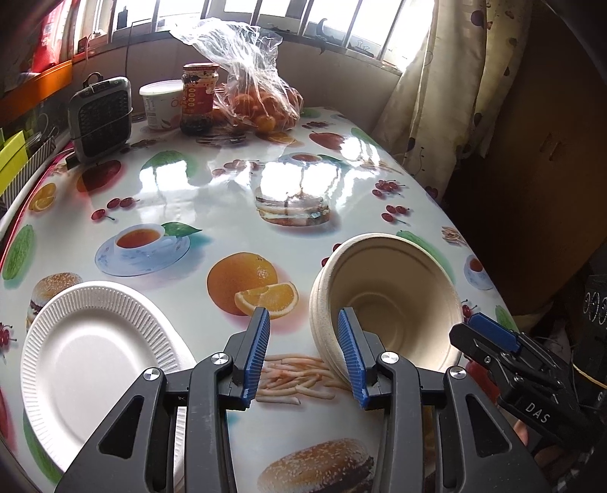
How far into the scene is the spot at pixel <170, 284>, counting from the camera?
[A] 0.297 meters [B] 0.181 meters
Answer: B
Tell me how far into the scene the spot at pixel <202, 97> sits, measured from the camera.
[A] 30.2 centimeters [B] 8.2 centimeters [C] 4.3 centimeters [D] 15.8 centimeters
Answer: A
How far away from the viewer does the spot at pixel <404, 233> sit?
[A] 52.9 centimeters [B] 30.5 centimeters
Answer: B
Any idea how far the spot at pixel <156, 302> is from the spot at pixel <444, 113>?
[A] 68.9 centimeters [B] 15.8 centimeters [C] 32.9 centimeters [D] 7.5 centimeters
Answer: A
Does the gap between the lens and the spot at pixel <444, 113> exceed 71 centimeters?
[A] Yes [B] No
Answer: B
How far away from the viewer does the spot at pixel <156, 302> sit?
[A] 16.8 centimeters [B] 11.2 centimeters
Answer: A
